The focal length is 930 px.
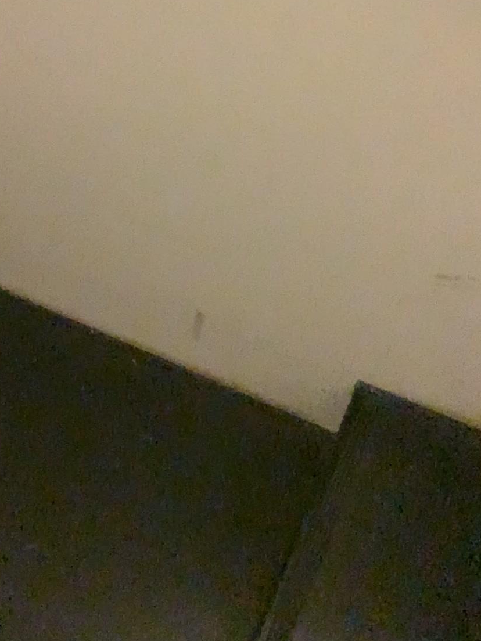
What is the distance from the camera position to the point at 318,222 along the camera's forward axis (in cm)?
123

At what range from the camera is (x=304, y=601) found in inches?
50.1

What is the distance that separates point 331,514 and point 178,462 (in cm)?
32

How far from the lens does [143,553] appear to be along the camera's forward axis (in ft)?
4.83

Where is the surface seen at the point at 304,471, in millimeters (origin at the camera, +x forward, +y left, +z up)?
(1553, -104, -245)

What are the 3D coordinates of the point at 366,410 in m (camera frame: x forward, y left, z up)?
(1.47, -0.19, -0.14)

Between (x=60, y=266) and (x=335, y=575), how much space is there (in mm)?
684

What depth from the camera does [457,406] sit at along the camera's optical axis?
1422 mm

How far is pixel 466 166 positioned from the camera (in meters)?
1.05

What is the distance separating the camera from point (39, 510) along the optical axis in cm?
150

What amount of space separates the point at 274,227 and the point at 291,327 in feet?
0.71

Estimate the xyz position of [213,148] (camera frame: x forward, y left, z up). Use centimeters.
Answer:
(120, 3, 22)

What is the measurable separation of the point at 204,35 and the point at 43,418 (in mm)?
785

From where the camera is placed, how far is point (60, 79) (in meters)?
1.22

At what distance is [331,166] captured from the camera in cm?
114

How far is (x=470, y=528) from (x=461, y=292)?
35 cm

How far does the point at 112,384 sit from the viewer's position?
5.36 feet
